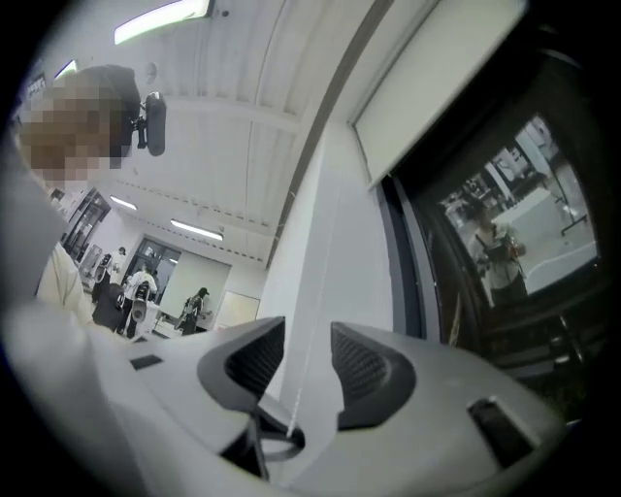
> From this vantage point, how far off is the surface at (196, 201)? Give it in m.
2.138 meters
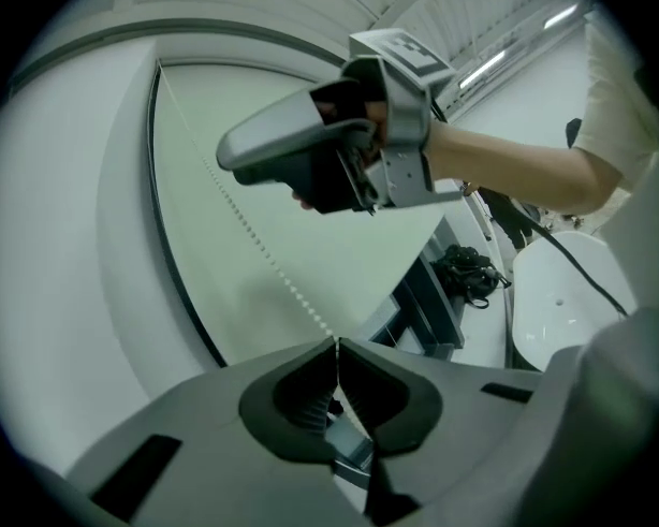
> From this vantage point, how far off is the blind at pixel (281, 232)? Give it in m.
0.311 meters
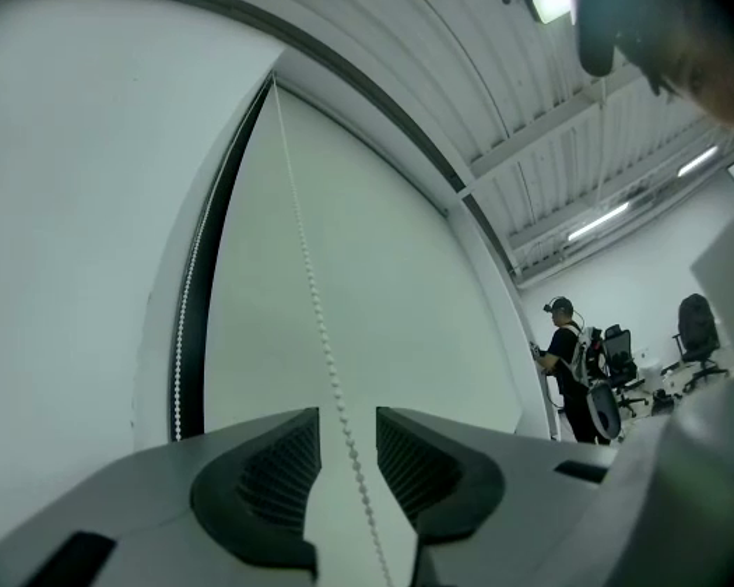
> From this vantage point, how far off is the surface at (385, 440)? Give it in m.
0.089 meters
